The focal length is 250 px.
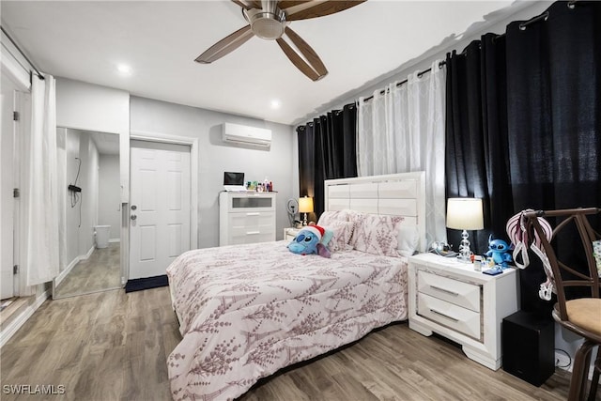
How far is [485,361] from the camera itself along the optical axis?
68.0 inches

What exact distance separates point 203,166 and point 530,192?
3.96m

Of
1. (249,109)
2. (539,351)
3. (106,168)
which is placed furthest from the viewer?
(249,109)

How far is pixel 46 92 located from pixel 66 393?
9.74 feet

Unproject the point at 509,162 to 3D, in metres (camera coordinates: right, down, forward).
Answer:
(1.64, -0.30, 1.99)

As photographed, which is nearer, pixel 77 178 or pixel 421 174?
pixel 421 174

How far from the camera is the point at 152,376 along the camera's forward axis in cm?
166

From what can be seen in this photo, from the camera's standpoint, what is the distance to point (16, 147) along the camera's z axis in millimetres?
2600

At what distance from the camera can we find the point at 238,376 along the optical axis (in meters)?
1.43

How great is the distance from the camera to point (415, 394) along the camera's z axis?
148cm

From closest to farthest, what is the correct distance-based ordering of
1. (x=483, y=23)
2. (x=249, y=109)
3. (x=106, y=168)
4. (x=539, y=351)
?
(x=539, y=351), (x=483, y=23), (x=106, y=168), (x=249, y=109)

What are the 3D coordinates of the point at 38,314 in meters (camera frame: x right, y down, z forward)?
(-2.65, 1.15, 2.56)

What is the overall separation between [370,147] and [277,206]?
2196 millimetres

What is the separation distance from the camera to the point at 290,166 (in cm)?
497

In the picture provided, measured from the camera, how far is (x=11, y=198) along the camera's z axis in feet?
8.46

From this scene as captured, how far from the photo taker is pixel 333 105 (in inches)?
155

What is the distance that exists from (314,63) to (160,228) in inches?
128

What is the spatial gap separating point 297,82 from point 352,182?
1.45 m

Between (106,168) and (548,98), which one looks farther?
(106,168)

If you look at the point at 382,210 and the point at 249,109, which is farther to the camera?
the point at 249,109

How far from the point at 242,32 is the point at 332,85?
1806 millimetres

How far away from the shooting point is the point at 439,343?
202cm

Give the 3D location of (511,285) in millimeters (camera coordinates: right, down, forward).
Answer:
(1525, 611, 1831)
